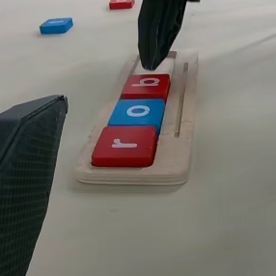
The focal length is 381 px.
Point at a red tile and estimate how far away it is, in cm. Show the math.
Position in the image: (121, 3)
Endpoints: (109, 2), (134, 2)
Apparent span = 134 - 109 = 25 px
Real span ~ 3.4 cm
Depth = focal length * real span / apparent span = 381 * 3.4 / 25 = 51.8 cm
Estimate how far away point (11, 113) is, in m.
0.080
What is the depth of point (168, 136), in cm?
21.1
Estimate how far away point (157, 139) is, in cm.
20.9
